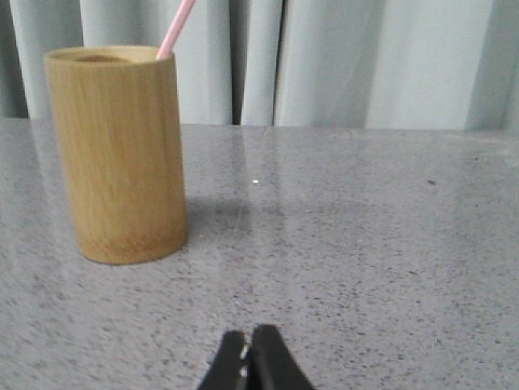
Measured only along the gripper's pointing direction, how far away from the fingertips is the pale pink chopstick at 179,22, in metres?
0.248 meters.
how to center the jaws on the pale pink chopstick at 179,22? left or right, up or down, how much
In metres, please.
0.046 meters left, 0.071 meters up.
